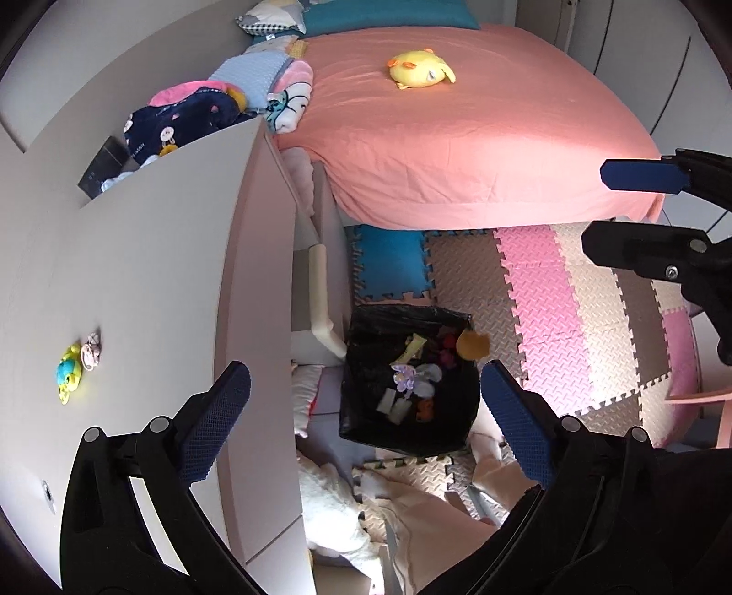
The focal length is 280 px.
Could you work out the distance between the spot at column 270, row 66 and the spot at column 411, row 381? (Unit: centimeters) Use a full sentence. The Euclidean distance from the spot at column 270, row 66 to the spot at column 411, row 381 measures 113.3 cm.
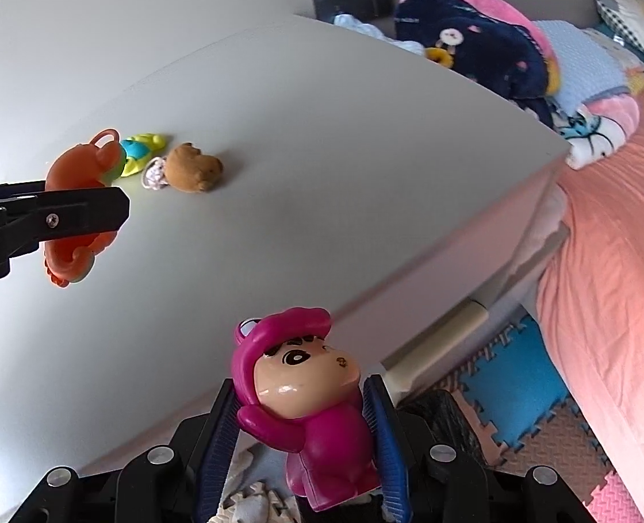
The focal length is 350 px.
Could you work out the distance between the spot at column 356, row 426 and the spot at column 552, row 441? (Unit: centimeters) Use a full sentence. The Euclidean distance from the spot at column 356, row 426 to the spot at column 552, row 441 measures 94.3 cm.
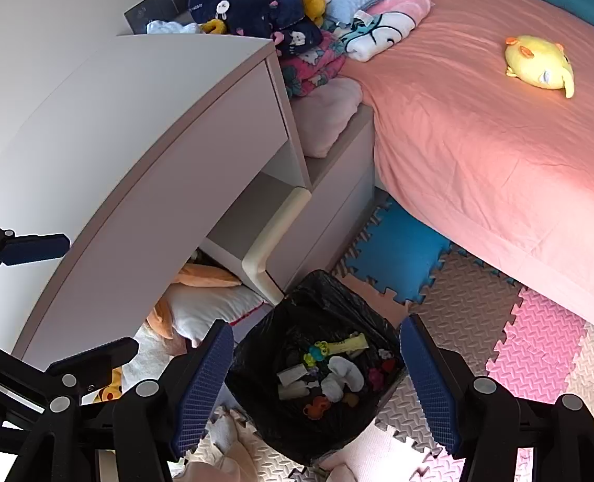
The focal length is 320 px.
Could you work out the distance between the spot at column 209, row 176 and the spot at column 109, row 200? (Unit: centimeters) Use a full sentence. The Euclidean distance from the spot at column 209, row 176 to the spot at column 109, row 200 measures 13.8 cm.
